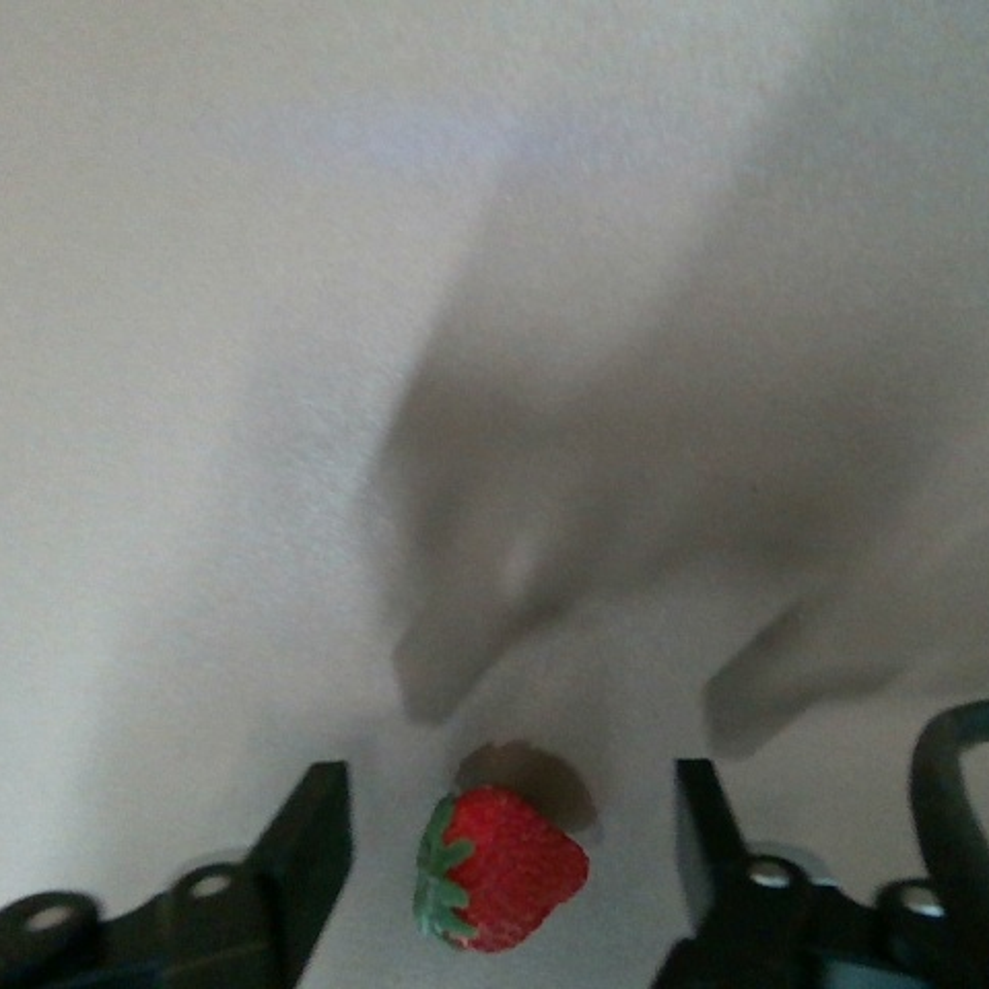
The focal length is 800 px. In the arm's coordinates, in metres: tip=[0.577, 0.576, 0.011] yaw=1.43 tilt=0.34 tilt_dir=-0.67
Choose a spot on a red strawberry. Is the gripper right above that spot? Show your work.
Red strawberry: at (497, 866)
Going straight down, the gripper lands at: (511, 787)
Offset right in the picture ~ 0.000 m
Offset up in the picture ~ -0.008 m
Picture right, in the arm's axes = (cos(yaw), sin(yaw)) = (cos(1.43), sin(1.43)) = (0.140, 0.990)
Picture up, in the arm's axes = (-sin(yaw), cos(yaw)) = (-0.990, 0.140)
Move = offset right * picture right + offset up * picture up = 0.000 * (0.140, 0.990) + (-0.008) * (-0.990, 0.140) = (0.008, -0.001) m
New position = tip + move = (0.577, 0.576) + (0.008, -0.001) = (0.585, 0.575) m
Distance to move = sqrt(0.008**2 + (-0.001)**2) = 0.008 m
Lined up (within 0.02 m)? 0.008 < 0.02, so yes
